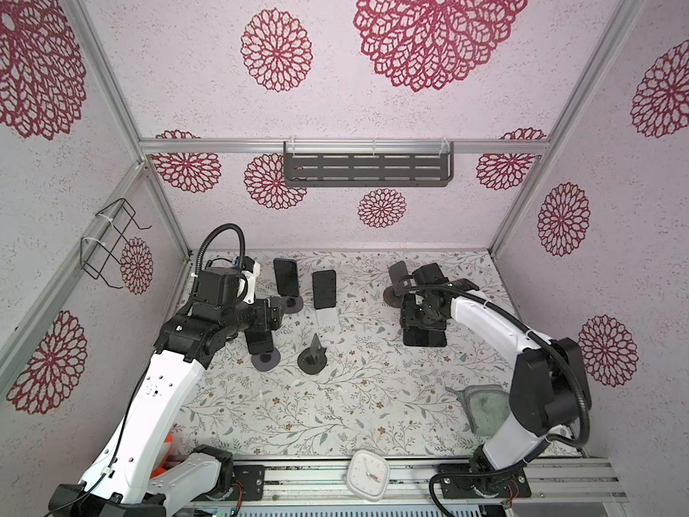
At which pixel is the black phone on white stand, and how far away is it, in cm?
(325, 279), 95.2 cm
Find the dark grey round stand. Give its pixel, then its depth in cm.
(313, 359), 88.0 cm
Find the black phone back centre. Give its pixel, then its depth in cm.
(287, 279), 99.6 cm
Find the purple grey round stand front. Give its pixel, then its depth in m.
(268, 360), 0.956 m
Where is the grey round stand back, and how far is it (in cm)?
(288, 304), 106.5 cm
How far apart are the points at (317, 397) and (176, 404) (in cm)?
49.4
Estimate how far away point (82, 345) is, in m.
0.757
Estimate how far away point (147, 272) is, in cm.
103.3
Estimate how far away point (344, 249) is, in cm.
126.8
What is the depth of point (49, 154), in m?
0.659
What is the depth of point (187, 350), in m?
0.467
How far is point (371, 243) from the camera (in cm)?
127.9
